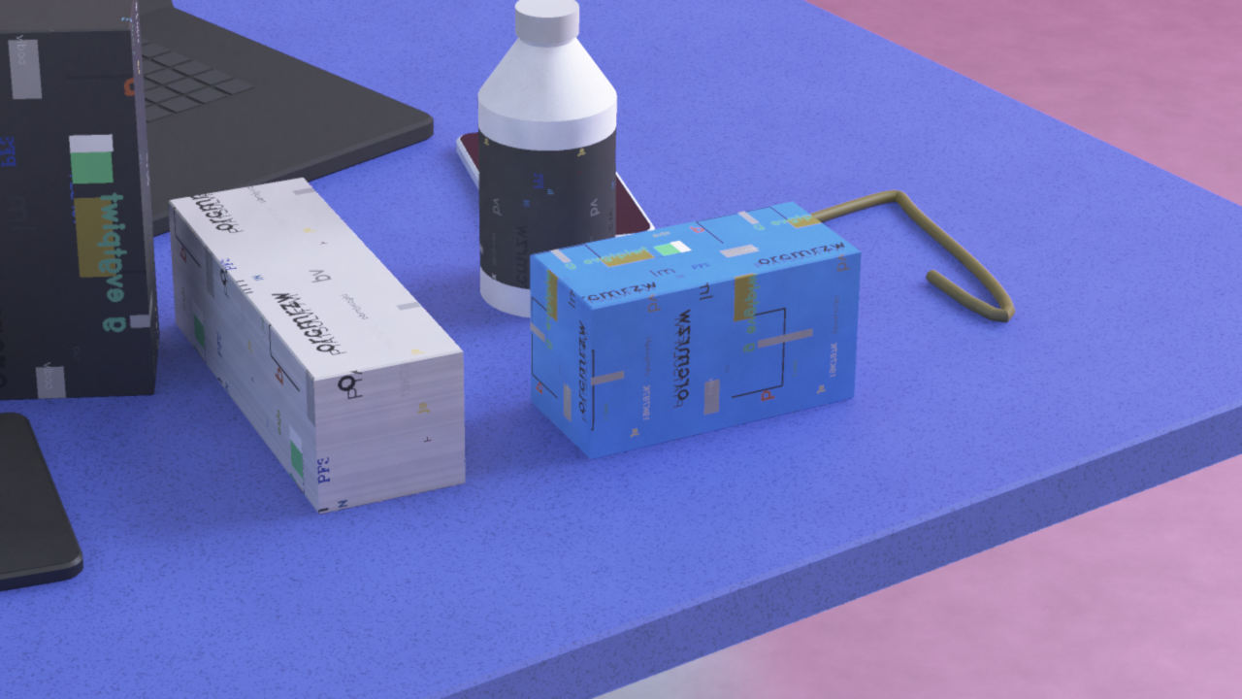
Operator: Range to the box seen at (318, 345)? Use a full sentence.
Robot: The box seen at (318, 345) has a depth from the camera of 4 feet.
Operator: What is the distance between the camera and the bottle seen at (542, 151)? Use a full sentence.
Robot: The distance from the camera to the bottle seen at (542, 151) is 5 feet.
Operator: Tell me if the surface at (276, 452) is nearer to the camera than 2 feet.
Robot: no
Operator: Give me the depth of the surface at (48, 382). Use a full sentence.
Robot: The surface at (48, 382) lies at roughly 5 feet from the camera.
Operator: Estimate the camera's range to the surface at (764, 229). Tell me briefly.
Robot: The surface at (764, 229) sits 5 feet from the camera.
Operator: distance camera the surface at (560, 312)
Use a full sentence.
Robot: The distance between the camera and the surface at (560, 312) comes out to 4 feet.
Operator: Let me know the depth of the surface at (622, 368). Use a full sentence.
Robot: The image puts the surface at (622, 368) at a depth of 4 feet.
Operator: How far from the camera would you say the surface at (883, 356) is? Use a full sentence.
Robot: The camera sees the surface at (883, 356) at a depth of 5 feet.
